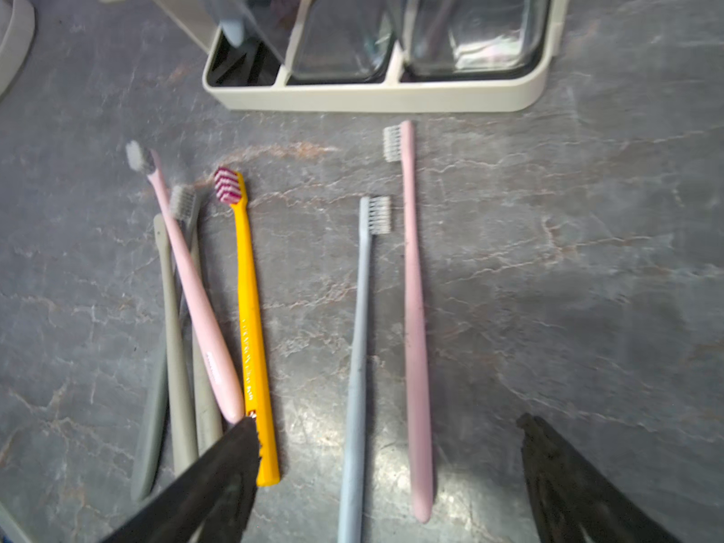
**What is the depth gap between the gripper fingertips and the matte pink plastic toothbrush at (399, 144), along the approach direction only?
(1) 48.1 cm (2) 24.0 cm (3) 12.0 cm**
3

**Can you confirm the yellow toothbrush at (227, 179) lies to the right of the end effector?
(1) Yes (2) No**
2

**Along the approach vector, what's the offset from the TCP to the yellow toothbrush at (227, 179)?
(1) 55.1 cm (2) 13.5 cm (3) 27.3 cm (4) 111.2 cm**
2

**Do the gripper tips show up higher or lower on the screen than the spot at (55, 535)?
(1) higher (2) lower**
1

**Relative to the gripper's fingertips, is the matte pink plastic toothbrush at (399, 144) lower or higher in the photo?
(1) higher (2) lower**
1

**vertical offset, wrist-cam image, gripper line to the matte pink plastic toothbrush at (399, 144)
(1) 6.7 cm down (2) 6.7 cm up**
2

